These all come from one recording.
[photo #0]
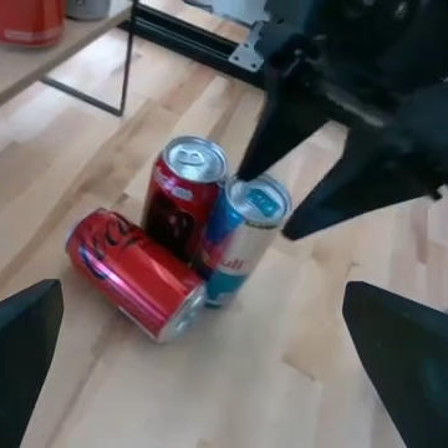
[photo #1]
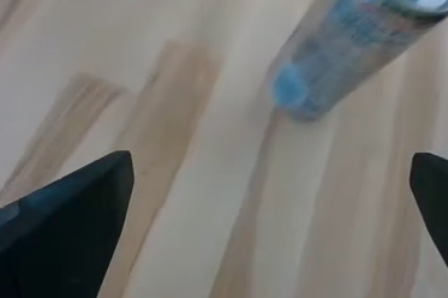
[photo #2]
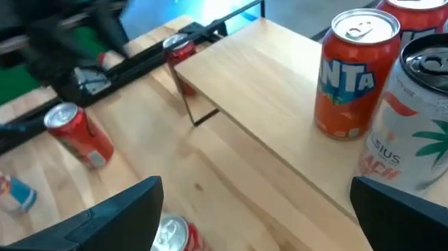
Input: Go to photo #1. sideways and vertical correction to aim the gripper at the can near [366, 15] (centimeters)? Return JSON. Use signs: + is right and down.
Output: {"right_cm": 4.5, "down_cm": -3.3}
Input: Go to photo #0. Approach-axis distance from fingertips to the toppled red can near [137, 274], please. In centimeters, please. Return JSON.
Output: {"result_cm": 19.6}
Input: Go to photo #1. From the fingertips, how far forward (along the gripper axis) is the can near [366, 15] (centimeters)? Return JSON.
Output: {"result_cm": 7.2}
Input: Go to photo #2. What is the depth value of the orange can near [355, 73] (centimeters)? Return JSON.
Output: {"result_cm": 23.2}
